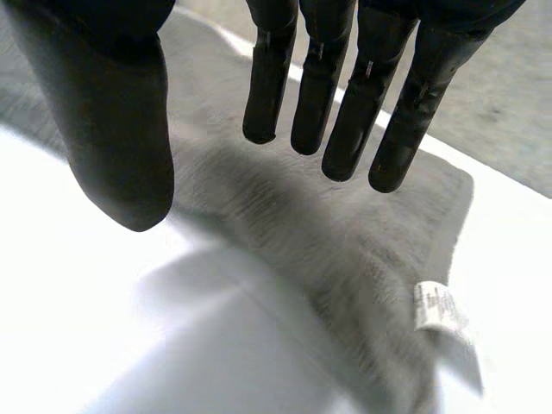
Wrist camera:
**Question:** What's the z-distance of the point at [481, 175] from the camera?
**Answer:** Approximately 498 millimetres

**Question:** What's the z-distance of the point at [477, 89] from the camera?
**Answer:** Approximately 537 millimetres

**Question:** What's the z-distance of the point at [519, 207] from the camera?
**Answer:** Approximately 438 millimetres

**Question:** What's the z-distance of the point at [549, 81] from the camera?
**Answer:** Approximately 484 millimetres

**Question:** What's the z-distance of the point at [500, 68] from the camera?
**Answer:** Approximately 513 millimetres

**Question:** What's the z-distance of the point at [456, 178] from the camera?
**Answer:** Approximately 453 millimetres

